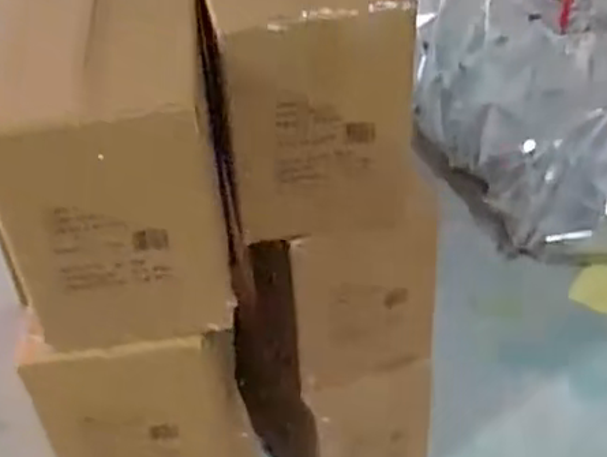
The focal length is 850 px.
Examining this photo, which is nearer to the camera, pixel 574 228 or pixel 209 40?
pixel 209 40

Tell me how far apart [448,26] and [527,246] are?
580mm

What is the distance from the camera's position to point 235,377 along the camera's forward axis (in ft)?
4.051

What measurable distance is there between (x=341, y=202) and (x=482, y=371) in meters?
0.751

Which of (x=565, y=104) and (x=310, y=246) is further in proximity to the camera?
(x=565, y=104)

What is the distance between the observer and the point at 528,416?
5.411ft

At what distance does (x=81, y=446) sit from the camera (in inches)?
42.30

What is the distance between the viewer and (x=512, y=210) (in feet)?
6.258

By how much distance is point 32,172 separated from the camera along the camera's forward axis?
2.812 feet

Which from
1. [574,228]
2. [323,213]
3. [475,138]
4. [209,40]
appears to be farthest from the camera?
[475,138]

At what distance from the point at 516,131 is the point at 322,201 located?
0.965 m

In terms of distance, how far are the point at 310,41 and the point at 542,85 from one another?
1139 millimetres

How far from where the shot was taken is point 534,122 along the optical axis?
1.879 m

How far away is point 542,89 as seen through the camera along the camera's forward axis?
1.960 m

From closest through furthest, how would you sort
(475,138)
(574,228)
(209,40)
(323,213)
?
(209,40), (323,213), (574,228), (475,138)

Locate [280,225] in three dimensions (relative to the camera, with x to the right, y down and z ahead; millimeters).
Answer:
(-29, -3, 1077)

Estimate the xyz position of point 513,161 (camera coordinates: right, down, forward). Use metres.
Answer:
(0.465, -0.147, 1.919)

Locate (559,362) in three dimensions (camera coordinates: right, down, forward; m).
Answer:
(0.492, 0.257, 1.647)

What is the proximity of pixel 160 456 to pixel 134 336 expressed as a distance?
21.3 cm

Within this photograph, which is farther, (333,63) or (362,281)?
(362,281)

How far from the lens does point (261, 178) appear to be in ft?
3.400

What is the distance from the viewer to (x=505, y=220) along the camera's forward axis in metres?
1.929

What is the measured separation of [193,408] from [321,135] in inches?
15.80
